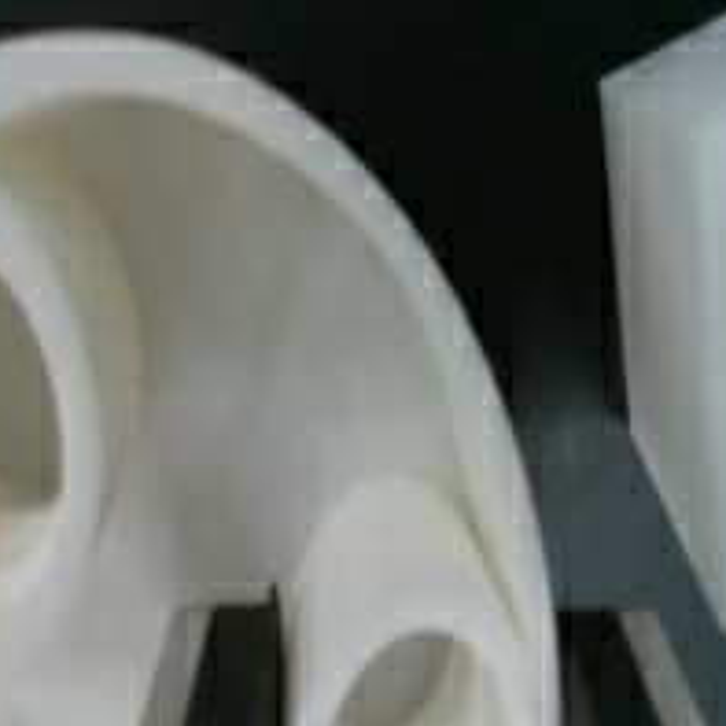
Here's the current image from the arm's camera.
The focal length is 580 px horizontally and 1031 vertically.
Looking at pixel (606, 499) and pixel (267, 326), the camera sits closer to pixel (267, 326).
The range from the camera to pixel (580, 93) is 93 millimeters.
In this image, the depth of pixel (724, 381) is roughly 67 millimeters.
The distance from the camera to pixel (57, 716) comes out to 87 millimeters.
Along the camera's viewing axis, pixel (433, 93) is 90 millimeters out.
